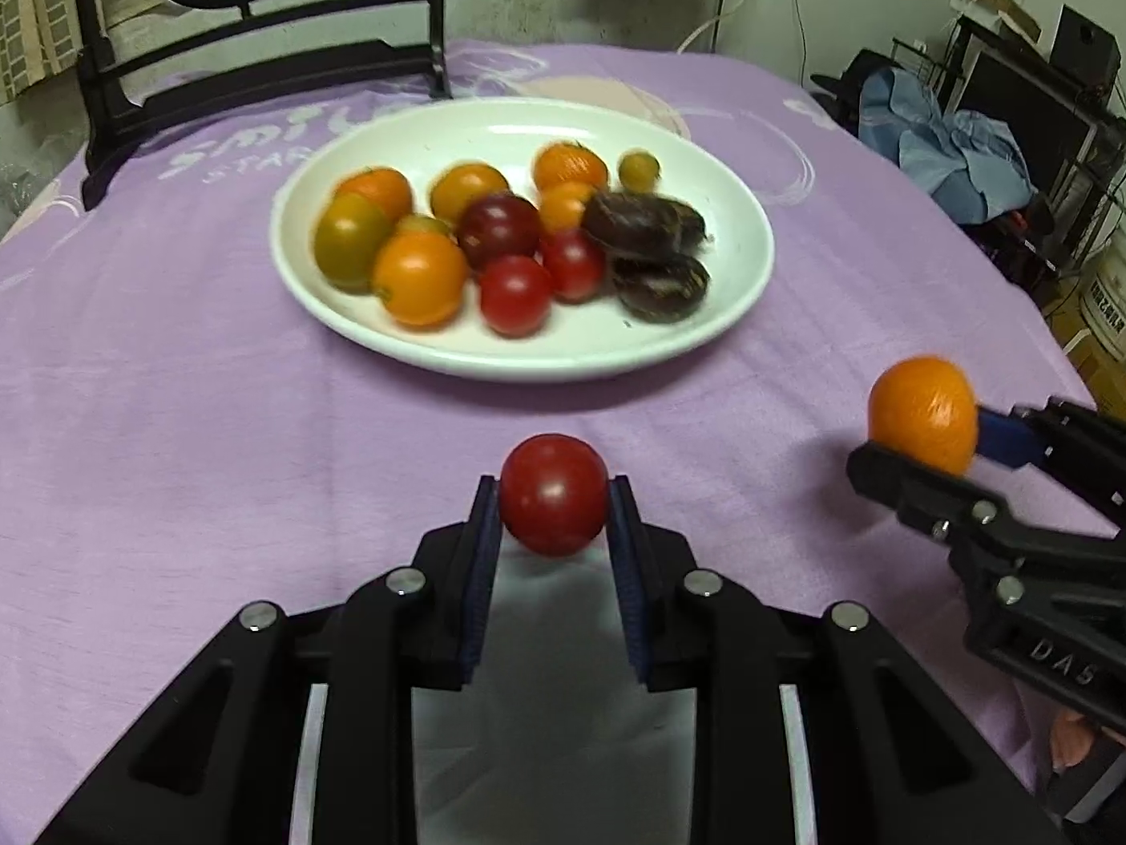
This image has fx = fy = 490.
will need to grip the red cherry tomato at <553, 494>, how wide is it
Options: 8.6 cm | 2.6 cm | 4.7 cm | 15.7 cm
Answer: 2.6 cm
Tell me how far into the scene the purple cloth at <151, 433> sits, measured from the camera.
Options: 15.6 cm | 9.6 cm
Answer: 15.6 cm
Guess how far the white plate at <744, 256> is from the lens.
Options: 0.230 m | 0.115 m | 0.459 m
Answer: 0.230 m
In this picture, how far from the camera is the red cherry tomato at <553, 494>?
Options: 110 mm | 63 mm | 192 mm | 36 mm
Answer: 110 mm
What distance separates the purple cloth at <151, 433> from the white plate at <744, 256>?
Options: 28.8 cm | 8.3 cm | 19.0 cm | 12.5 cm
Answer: 28.8 cm
